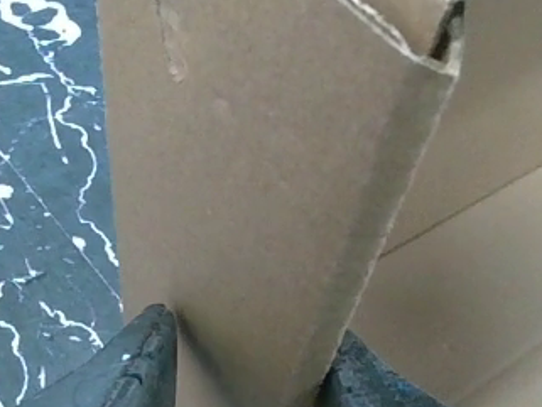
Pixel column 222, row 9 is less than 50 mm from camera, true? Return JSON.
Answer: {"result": false}
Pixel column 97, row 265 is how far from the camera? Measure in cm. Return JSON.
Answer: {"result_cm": 25.2}
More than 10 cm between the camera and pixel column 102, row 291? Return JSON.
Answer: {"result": true}
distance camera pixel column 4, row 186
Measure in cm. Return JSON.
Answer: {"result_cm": 26.6}
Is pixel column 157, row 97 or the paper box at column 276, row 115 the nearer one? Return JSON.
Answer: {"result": "paper box at column 276, row 115"}
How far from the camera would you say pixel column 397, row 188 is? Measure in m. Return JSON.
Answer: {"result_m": 0.083}
